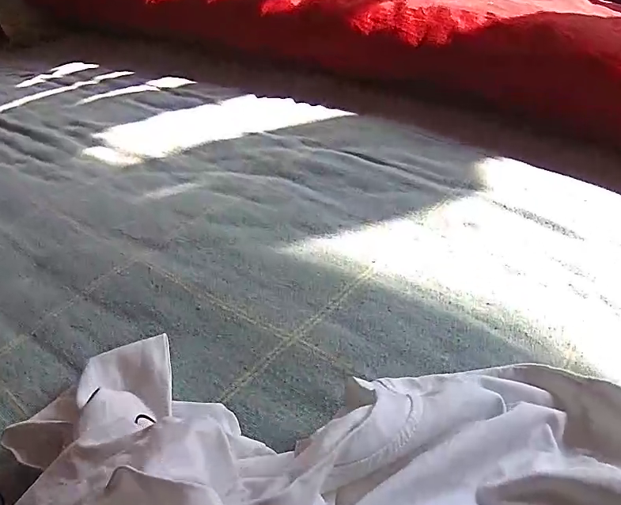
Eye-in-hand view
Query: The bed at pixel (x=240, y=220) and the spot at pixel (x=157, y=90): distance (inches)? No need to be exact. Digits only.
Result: 16
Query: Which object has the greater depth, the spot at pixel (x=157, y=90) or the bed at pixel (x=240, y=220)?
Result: spot at pixel (x=157, y=90)
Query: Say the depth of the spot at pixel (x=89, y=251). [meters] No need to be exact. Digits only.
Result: 0.48
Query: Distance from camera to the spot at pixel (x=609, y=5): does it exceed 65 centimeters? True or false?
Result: true
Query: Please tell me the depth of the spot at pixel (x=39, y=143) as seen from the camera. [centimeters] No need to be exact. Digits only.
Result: 68
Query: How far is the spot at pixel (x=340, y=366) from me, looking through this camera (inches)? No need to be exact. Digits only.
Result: 14
